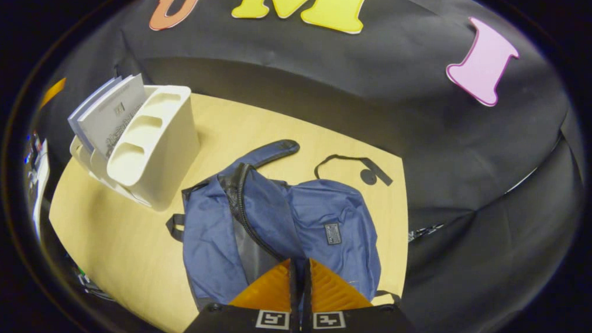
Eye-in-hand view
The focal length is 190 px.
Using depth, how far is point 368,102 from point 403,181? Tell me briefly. I'd say 29.8 cm.
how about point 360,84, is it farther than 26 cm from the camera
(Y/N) Y
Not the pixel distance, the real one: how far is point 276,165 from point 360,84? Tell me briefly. Somewhere around 32.8 cm.
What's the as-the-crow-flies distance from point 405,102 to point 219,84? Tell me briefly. Close to 58.8 cm.
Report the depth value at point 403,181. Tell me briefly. The depth is 54.6 cm.
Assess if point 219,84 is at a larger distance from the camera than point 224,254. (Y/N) Y
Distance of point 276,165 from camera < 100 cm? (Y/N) Y
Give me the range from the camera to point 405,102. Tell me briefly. I'd say 43.1 cm.
